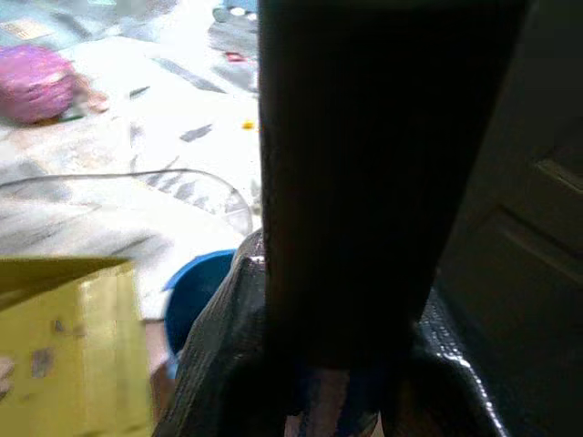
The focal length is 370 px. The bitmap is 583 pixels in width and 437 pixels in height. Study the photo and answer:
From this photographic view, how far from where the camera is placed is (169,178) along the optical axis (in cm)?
110.3

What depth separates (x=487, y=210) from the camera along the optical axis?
566mm

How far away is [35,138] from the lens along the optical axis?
41.54 inches

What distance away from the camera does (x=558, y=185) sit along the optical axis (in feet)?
1.62

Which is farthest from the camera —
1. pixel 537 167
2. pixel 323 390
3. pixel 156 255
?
pixel 156 255

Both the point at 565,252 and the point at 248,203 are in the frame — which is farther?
the point at 248,203

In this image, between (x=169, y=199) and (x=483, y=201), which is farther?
(x=169, y=199)

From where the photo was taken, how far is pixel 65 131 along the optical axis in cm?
110.7

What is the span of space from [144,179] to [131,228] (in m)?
0.18

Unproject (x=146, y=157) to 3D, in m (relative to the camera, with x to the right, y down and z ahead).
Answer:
(-0.445, -0.176, 1.134)

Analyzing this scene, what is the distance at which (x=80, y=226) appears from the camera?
3.029ft

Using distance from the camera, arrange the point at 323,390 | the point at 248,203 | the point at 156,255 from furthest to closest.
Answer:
1. the point at 248,203
2. the point at 156,255
3. the point at 323,390

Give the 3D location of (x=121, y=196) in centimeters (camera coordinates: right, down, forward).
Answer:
(-46.6, -5.0, 101.5)

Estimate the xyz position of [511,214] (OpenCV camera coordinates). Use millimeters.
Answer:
(328, 0, 550)

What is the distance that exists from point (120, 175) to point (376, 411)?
112.2cm

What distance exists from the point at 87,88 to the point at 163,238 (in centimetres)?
64.1

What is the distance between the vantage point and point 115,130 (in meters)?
1.17

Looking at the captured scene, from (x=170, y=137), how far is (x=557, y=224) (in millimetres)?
1078

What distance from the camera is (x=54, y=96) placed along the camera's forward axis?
42.10 inches

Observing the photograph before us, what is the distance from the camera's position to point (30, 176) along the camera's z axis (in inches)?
38.26

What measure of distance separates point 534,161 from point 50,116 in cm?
121.1

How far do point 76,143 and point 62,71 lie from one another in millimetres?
222

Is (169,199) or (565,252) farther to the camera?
(169,199)
